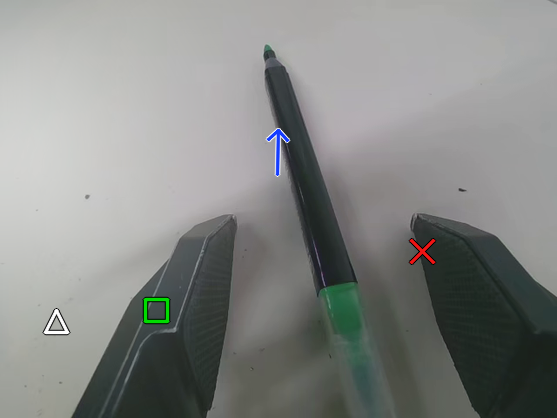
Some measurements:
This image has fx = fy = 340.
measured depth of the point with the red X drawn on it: 10cm
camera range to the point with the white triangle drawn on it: 10cm
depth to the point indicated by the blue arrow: 11cm
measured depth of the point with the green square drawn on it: 6cm
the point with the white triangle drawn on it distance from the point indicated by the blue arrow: 9cm
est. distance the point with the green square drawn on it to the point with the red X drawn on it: 7cm
